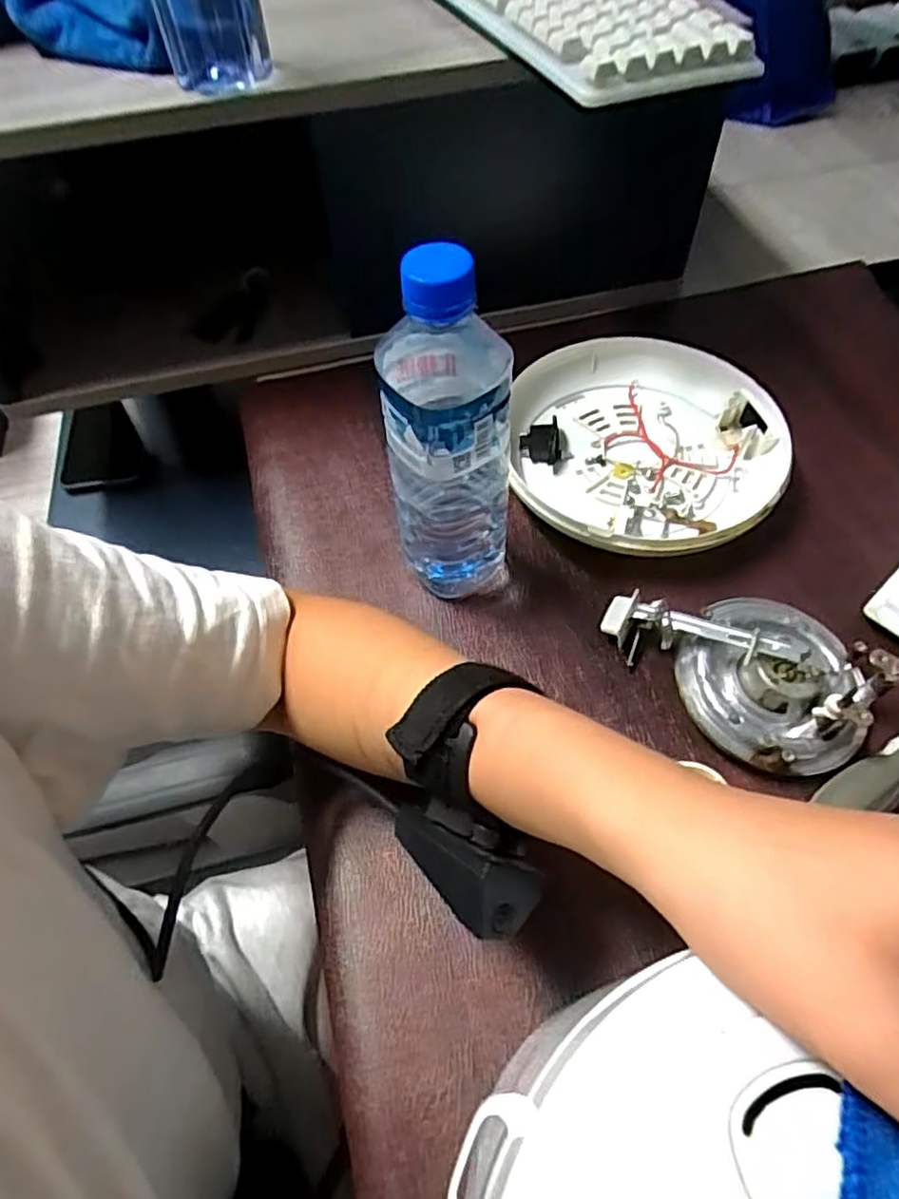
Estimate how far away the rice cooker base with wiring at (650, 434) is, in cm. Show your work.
Edges: (510, 446), (793, 446)
True size ≈ 20.7 cm
Size in pixels = 793 - 510 = 283 px
Focal length ≈ 670 px
Depth = focal length × true size / size in pixels = 670 × 20.7 / 283 = 49.0 cm
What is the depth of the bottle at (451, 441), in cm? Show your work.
Edges: (442, 241), (442, 599)
True size ≈ 20.1 cm
Size in pixels = 599 - 241 = 358 px
Depth = focal length × true size / size in pixels = 670 × 20.1 / 358 = 37.6 cm
